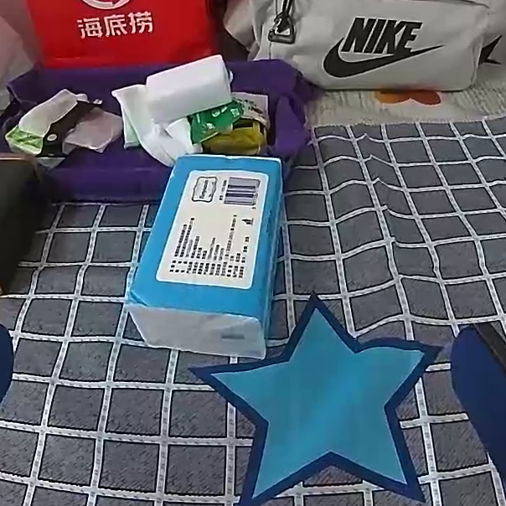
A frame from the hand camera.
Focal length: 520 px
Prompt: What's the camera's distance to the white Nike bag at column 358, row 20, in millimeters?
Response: 563 mm.

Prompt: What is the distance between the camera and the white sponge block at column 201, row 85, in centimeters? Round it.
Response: 49 cm.

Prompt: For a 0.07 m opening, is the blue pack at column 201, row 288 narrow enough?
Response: No.

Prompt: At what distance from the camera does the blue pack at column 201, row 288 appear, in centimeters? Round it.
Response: 33 cm.

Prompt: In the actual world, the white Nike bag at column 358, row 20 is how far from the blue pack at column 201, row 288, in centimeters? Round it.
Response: 38 cm.

